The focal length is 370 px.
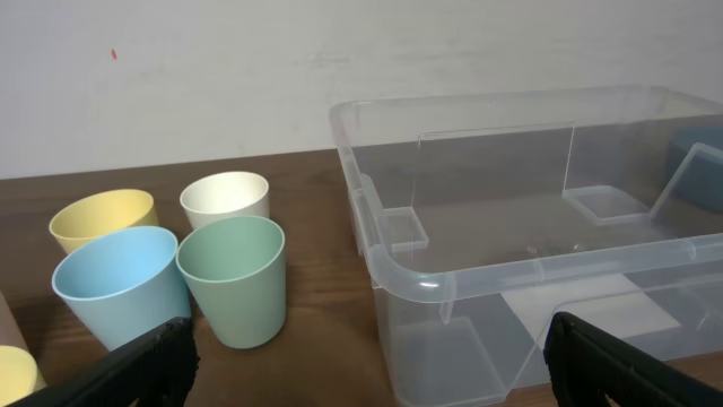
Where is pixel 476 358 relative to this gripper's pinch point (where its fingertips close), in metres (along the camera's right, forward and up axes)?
(0.067, 0.119, -0.057)

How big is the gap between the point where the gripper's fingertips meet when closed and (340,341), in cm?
21.3

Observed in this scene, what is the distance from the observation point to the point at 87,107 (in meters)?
0.526

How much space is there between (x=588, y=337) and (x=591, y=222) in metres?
0.408

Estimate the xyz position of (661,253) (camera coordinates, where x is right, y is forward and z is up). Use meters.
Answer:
(0.152, 0.185, -0.025)

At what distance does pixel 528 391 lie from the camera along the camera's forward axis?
9.92 inches

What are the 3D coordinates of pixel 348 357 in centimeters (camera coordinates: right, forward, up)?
(-1.2, 28.1, -11.8)

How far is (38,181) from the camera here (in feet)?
1.788

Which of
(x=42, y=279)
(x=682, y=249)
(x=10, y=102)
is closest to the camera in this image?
(x=682, y=249)

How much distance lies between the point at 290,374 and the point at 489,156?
0.327 m

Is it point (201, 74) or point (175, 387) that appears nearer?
point (175, 387)

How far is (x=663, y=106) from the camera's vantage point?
0.395m

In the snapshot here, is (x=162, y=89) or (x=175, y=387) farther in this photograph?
(x=162, y=89)

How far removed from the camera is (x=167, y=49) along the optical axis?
503 mm

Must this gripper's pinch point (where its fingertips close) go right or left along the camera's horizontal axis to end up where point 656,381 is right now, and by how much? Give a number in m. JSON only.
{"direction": "right", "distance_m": 0.048}

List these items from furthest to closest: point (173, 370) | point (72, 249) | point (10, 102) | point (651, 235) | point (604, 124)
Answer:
point (10, 102) → point (604, 124) → point (651, 235) → point (72, 249) → point (173, 370)

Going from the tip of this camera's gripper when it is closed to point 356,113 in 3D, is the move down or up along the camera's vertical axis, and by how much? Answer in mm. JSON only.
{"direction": "up", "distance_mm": 126}

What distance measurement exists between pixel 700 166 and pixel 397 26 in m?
0.401

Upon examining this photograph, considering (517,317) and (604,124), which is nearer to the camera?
(517,317)

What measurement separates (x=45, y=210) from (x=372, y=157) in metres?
0.436

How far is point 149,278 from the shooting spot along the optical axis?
0.790ft

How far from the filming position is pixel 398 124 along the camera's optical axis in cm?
39.3

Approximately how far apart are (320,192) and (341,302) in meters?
0.202

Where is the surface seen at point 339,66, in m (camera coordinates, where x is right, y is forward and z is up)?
(-0.037, 0.550, 0.208)

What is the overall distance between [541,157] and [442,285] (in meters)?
0.356

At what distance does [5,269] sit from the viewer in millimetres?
376

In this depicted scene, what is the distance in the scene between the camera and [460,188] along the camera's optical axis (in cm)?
45.5
